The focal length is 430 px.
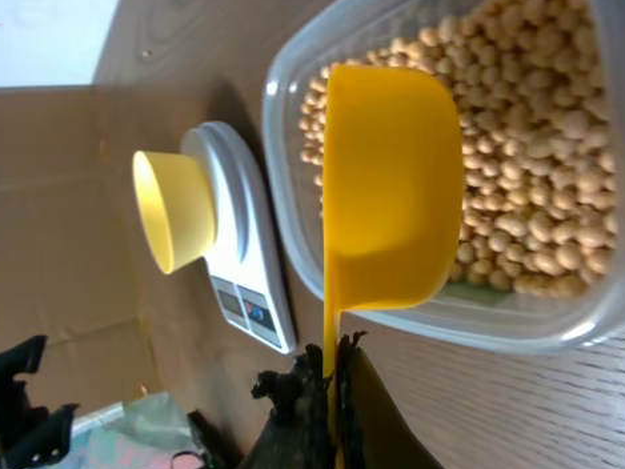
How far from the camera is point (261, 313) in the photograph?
1.343ft

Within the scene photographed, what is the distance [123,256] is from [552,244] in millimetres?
1136

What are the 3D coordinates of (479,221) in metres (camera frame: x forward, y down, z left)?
(0.149, -0.004, -0.058)

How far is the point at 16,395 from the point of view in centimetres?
51.8

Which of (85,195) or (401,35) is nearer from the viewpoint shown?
(401,35)

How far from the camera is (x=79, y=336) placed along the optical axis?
1061 mm

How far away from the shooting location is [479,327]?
0.13 meters

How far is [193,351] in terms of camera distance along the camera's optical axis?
0.76m

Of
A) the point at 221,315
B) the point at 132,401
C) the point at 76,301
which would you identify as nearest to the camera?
the point at 221,315

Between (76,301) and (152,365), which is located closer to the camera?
(76,301)

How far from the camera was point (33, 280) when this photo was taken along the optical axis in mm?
1008

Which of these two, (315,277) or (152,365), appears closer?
(315,277)

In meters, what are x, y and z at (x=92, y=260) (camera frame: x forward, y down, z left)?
(1.076, 0.064, 0.544)

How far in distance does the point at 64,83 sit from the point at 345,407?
3.859ft

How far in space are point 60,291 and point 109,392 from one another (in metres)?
0.29

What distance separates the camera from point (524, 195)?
0.438ft

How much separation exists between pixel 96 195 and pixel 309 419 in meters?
1.15

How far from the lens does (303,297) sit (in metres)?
0.37

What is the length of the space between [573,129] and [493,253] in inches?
1.83

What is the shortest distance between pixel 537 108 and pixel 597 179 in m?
0.03

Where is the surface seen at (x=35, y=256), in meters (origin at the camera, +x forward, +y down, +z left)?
(1.010, 0.051, 0.644)

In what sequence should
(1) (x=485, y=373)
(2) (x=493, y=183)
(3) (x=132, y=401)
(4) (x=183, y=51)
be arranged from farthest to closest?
1. (3) (x=132, y=401)
2. (4) (x=183, y=51)
3. (1) (x=485, y=373)
4. (2) (x=493, y=183)

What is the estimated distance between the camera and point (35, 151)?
3.317ft
